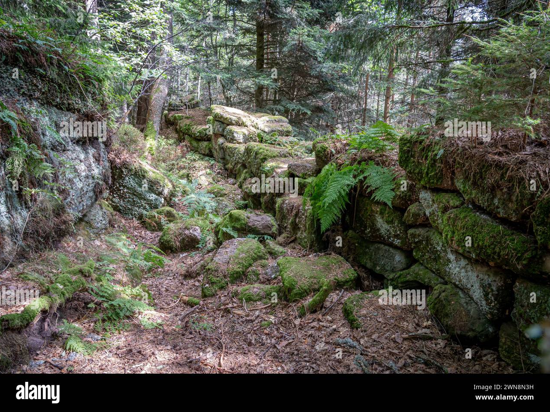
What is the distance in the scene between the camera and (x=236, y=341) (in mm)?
3715

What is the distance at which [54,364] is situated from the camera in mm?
3026

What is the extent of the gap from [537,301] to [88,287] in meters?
5.07

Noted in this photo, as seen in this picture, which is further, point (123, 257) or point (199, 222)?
point (199, 222)

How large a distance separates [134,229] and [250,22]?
11167 millimetres

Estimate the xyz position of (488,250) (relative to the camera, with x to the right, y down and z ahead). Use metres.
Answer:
(1.96, 0.41, 2.78)

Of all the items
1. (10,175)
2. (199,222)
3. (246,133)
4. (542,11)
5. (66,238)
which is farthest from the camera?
(246,133)

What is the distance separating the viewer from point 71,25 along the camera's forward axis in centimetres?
807

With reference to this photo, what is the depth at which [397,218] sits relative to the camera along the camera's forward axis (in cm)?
414

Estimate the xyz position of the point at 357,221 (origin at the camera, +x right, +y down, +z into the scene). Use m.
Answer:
(1.29, 0.25, 4.72)

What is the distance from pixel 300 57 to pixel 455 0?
7.67 metres

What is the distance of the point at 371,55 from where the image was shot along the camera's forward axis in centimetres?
762

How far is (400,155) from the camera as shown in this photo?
392cm

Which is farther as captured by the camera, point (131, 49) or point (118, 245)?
point (131, 49)

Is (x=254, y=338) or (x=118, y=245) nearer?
(x=254, y=338)

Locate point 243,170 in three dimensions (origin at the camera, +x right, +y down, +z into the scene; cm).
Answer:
(-99, -112, 951)

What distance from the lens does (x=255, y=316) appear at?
13.5 feet

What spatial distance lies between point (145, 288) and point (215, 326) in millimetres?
1763

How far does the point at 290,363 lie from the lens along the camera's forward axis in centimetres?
322

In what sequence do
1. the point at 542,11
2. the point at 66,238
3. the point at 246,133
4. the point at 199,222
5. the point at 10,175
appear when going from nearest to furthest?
the point at 542,11
the point at 10,175
the point at 66,238
the point at 199,222
the point at 246,133

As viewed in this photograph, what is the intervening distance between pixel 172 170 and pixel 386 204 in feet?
29.1

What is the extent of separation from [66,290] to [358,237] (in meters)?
4.12

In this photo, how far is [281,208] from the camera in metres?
6.34
